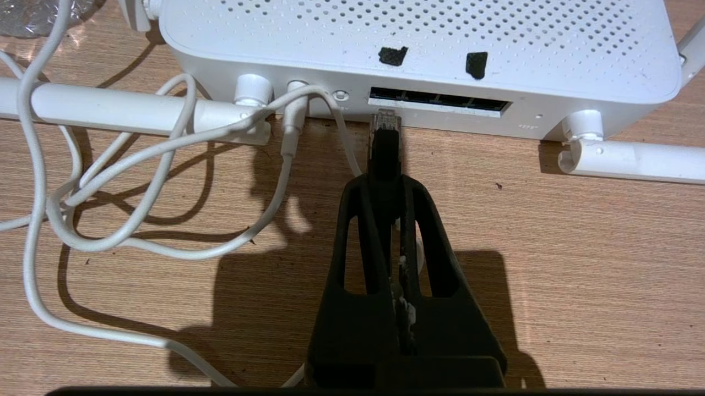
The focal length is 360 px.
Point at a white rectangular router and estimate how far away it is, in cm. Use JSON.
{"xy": [505, 64], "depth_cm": 13.0}
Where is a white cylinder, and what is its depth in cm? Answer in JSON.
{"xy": [625, 160], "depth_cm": 13.2}
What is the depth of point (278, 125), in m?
0.156
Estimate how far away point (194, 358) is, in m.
0.120
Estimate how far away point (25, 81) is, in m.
0.123
